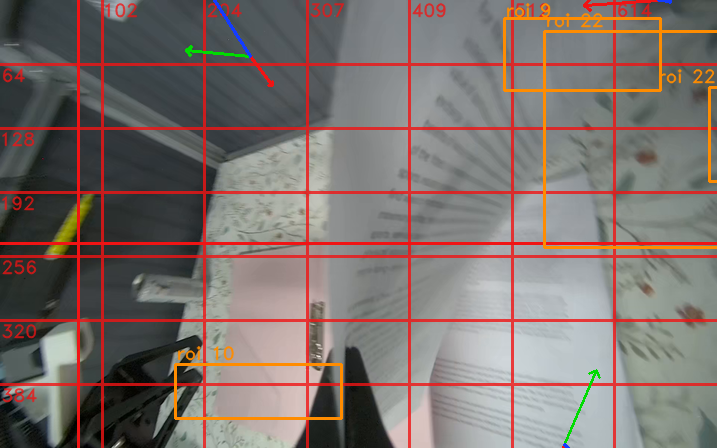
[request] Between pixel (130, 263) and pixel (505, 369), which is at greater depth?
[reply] Pixel (130, 263)
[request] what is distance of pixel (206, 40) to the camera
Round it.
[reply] 0.45 meters
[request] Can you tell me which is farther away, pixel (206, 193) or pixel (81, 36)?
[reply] Pixel (206, 193)
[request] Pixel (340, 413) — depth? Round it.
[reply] 0.07 meters
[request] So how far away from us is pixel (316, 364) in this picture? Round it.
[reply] 0.42 meters
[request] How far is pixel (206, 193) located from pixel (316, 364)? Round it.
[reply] 0.64 meters
